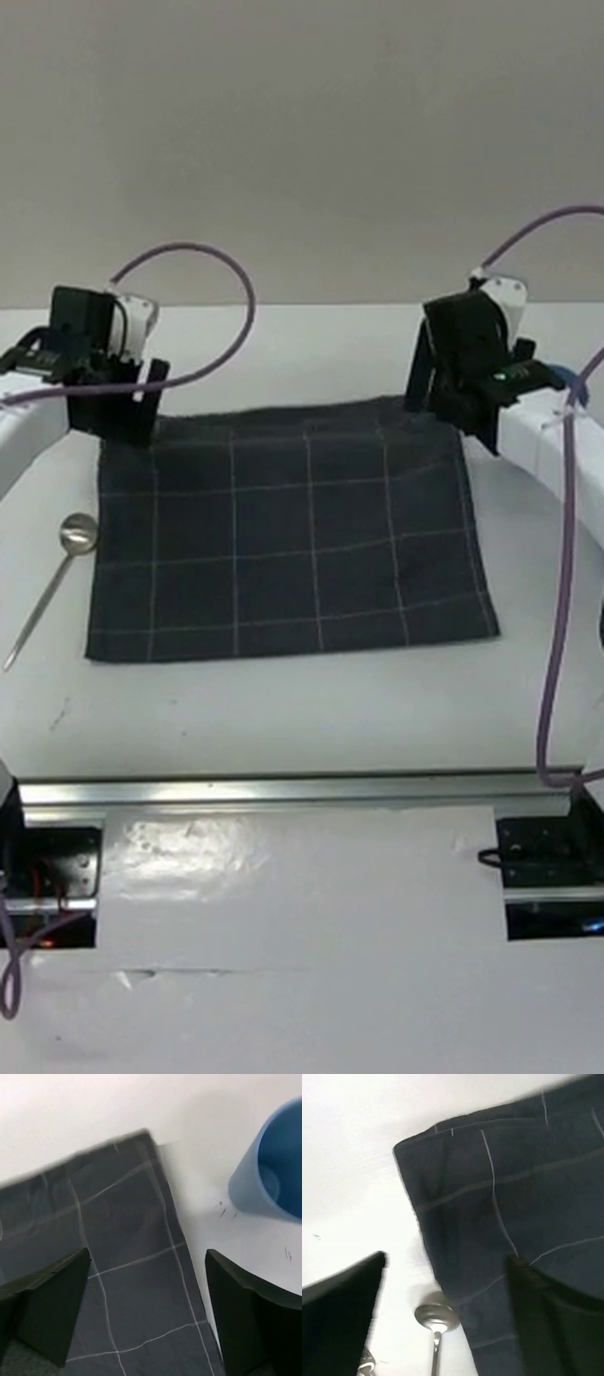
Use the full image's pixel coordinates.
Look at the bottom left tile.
Operator: Report fingertip-to-cup at (301, 1162) range. I need it in inches. No need to be exact. Number only.
Robot: 7
